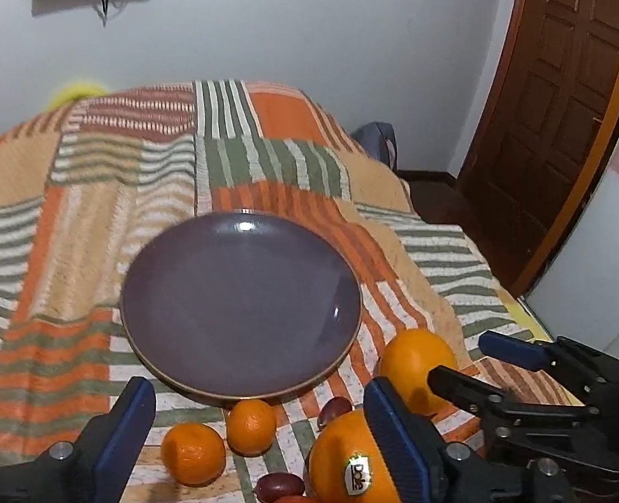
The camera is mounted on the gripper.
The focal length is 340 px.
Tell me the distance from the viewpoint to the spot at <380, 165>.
I'd say 574 millimeters.
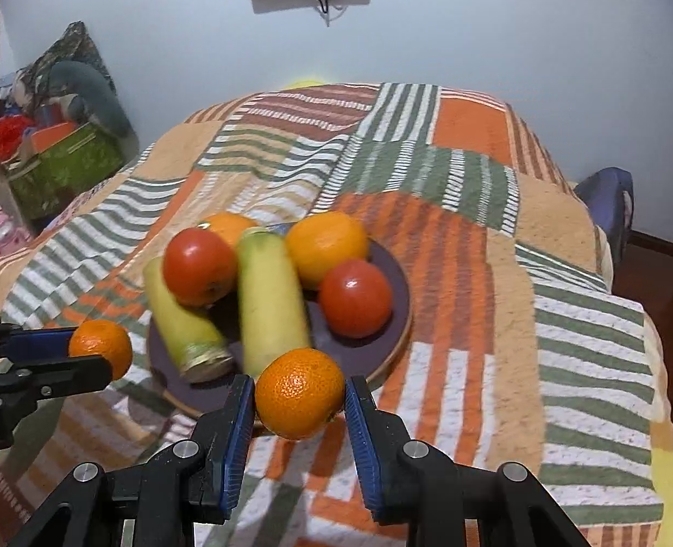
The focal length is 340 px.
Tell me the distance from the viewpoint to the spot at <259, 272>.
I'd say 196 millimeters.
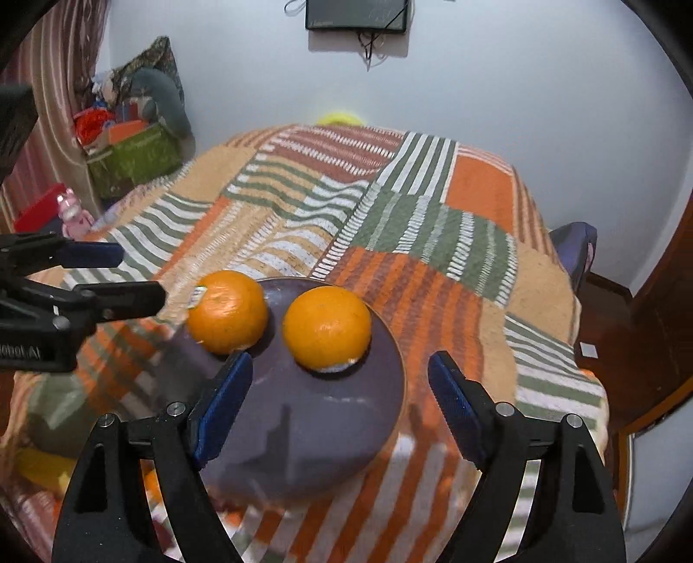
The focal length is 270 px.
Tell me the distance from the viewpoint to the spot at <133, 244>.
I'd say 290 millimeters.
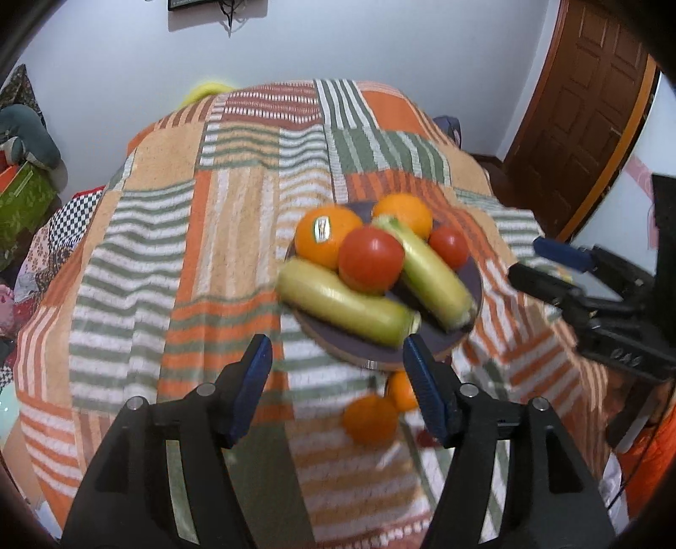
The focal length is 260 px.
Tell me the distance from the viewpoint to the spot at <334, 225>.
I'd say 212 millimeters.
